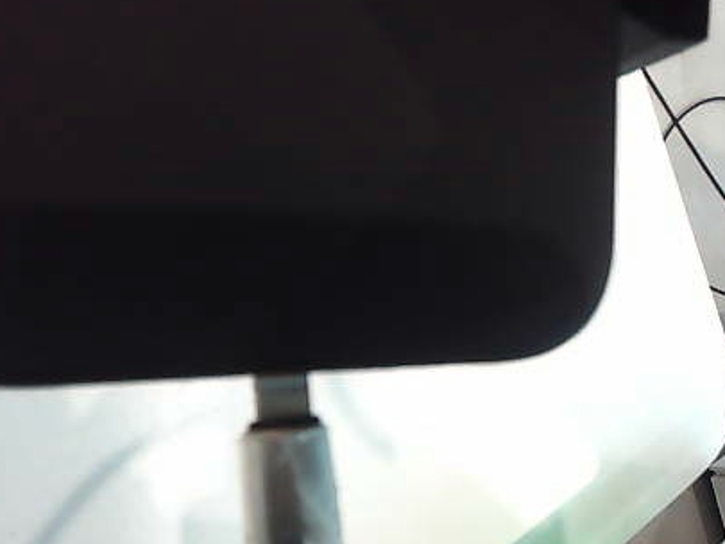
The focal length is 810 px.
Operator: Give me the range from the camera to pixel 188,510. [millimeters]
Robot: 246 millimeters.
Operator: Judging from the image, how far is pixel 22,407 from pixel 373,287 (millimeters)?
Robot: 175 millimeters.
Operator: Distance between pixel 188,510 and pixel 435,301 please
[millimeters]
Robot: 187 millimeters.
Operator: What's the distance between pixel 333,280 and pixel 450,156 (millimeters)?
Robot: 17 millimeters.
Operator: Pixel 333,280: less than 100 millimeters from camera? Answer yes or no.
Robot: Yes.
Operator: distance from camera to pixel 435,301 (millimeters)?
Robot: 83 millimeters.
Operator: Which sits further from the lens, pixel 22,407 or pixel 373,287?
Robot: Pixel 22,407.
